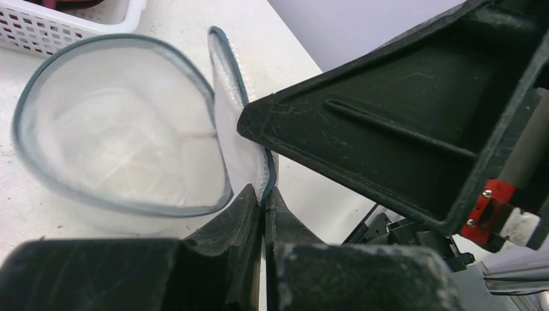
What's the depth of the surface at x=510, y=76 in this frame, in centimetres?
approx. 8.1 centimetres
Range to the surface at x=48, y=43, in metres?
approx. 0.311 metres
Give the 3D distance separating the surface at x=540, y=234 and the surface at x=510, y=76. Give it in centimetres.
approx. 4.5 centimetres
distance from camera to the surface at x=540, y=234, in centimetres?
approx. 7.3 centimetres
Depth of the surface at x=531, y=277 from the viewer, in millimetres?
approx. 564 millimetres
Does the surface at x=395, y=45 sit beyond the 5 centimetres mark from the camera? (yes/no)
yes
